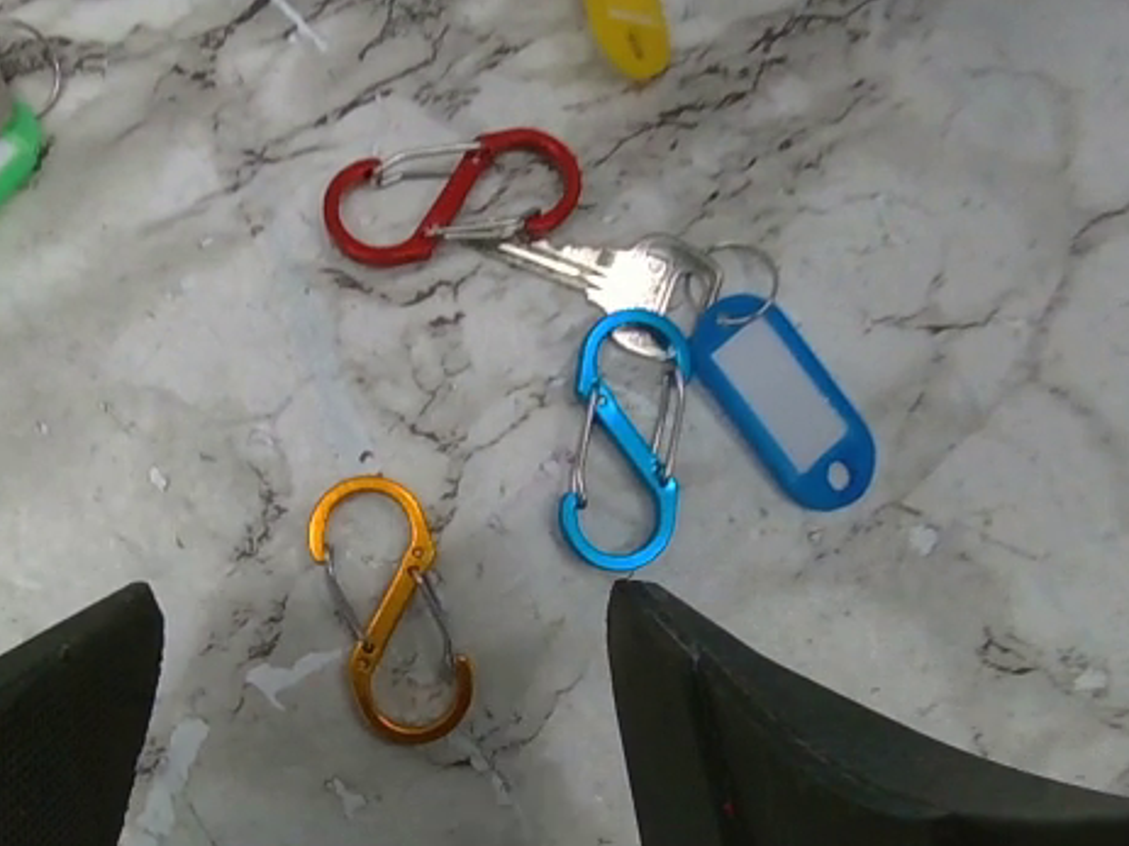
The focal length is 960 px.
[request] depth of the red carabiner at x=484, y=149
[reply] Around 186 mm.
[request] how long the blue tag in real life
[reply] Around 48 mm.
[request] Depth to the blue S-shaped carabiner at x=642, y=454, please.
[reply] Around 184 mm.
